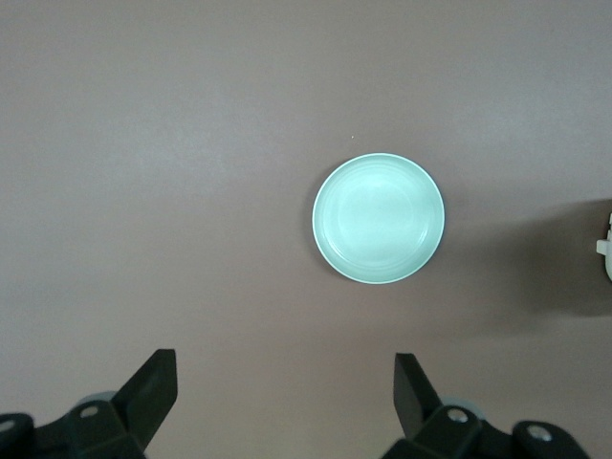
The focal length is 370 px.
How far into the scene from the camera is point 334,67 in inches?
20.14

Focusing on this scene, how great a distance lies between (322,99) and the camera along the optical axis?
1.702 feet

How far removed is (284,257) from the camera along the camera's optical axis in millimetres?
554

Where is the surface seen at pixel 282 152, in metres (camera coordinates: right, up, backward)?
(-0.037, 0.118, -0.532)

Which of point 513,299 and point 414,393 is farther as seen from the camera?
point 513,299

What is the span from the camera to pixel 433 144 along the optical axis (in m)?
0.522

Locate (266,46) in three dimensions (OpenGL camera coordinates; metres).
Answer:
(-0.059, 0.260, -0.510)

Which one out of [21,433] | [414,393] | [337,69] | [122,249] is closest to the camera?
[21,433]

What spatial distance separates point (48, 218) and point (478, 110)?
0.648 m

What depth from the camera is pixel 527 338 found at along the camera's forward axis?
0.553 meters

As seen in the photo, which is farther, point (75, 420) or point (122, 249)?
point (122, 249)

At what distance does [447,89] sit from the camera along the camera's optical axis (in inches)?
20.07

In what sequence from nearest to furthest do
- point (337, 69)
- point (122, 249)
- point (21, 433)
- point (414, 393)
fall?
point (21, 433)
point (414, 393)
point (337, 69)
point (122, 249)

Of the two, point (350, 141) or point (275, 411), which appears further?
point (275, 411)

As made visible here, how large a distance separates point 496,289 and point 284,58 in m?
0.451

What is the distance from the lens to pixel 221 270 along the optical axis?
0.559 metres

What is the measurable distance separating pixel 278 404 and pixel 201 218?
1.034 feet

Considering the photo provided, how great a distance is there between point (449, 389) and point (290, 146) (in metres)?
0.454

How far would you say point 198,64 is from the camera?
0.516m

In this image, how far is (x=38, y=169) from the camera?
1.794 feet

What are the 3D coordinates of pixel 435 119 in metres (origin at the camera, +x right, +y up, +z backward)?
(0.177, 0.161, -0.516)

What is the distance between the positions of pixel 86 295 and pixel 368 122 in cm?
50.0

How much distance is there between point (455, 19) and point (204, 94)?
35.9 centimetres
